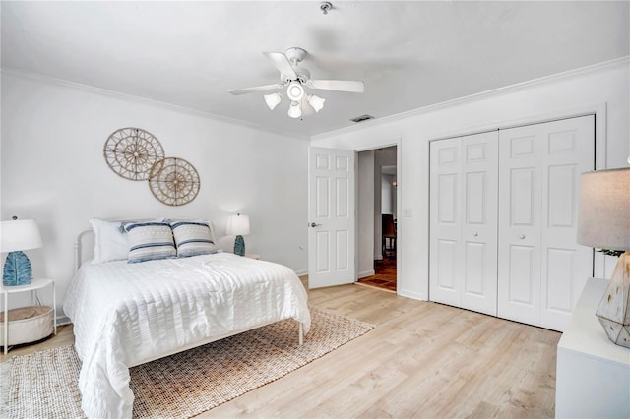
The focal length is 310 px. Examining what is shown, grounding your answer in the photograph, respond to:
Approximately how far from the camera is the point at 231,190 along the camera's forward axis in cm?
443

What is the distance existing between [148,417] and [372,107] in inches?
143

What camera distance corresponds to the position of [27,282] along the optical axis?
2.69 metres

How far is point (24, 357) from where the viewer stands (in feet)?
7.78

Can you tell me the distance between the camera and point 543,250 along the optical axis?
9.84ft

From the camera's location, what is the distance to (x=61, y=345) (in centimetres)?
261

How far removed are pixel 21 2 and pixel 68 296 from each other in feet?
7.89

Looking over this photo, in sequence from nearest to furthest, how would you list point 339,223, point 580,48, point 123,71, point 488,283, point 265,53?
1. point 265,53
2. point 580,48
3. point 123,71
4. point 488,283
5. point 339,223

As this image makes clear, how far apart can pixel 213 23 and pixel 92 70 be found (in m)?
1.54

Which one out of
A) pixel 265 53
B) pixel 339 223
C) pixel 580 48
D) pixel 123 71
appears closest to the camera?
pixel 265 53

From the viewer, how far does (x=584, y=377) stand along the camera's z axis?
1.04 m

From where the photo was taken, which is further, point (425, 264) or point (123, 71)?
point (425, 264)

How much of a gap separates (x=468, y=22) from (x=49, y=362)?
3.90 metres

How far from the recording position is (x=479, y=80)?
300 cm

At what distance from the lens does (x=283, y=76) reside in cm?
230

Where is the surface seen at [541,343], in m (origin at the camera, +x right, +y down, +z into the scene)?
(1.98, 1.17, 2.67)

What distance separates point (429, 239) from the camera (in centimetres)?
386

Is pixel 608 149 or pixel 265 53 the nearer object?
pixel 265 53

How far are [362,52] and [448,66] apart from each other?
0.84 meters

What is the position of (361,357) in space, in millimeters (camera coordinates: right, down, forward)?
(377, 1193, 2461)

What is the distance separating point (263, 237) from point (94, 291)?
9.18 ft

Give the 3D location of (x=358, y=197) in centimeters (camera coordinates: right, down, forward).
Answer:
(74, -21, 516)

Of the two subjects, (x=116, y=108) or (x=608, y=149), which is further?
(x=116, y=108)
